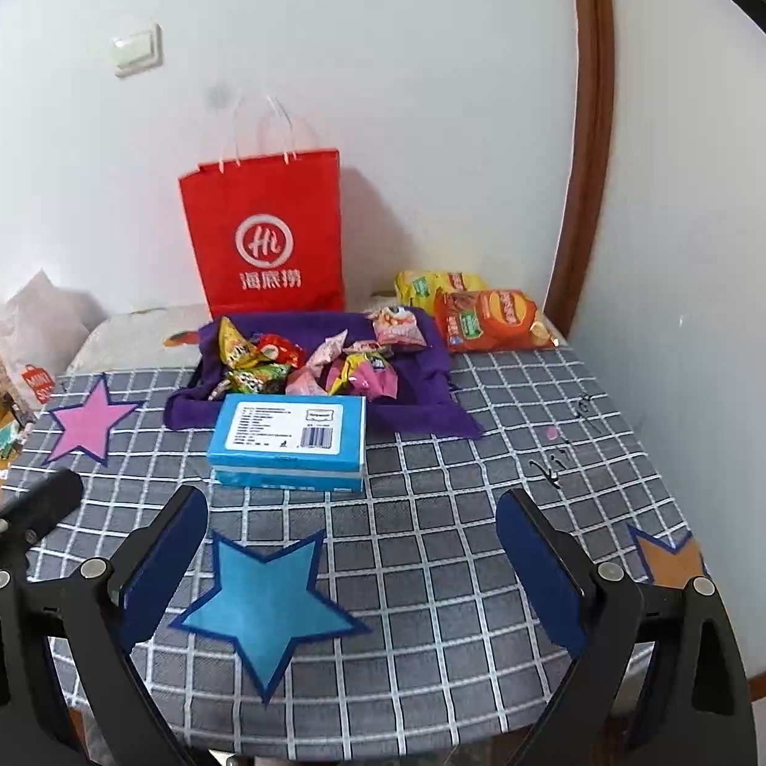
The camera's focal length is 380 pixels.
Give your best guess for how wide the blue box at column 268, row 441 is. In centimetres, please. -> Close to 9.5 cm.
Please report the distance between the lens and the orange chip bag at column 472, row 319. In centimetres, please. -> 53.9 cm from the camera.
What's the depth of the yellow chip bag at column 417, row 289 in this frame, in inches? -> That's 23.7 in.
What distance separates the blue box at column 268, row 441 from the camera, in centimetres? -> The camera is 35.9 cm from the blue box at column 268, row 441.
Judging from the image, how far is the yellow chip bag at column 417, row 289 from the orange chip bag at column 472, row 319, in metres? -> Roughly 0.112 m.
